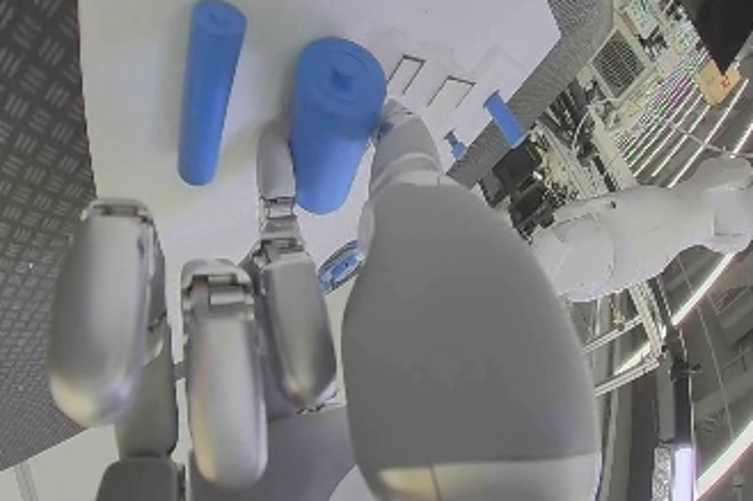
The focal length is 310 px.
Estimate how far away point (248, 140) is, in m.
0.122
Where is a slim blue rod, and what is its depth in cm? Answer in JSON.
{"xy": [209, 90], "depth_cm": 7.7}
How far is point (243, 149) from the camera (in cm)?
12.4
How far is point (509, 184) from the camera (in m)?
1.638
